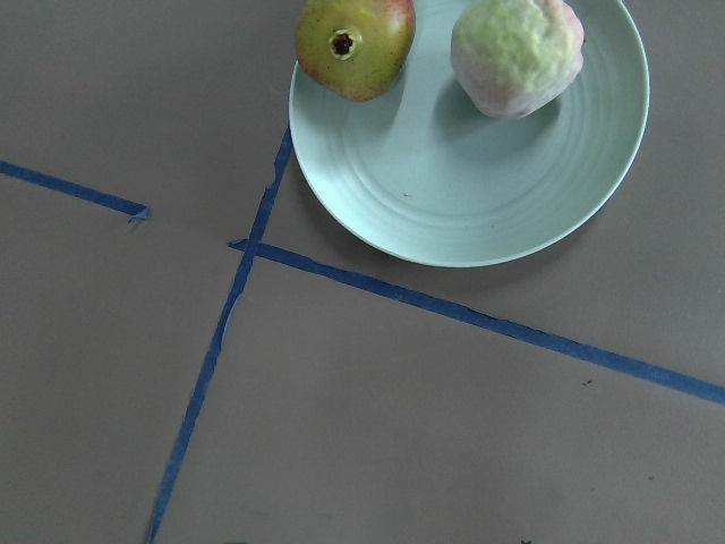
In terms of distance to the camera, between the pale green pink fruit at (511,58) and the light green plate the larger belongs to the light green plate.
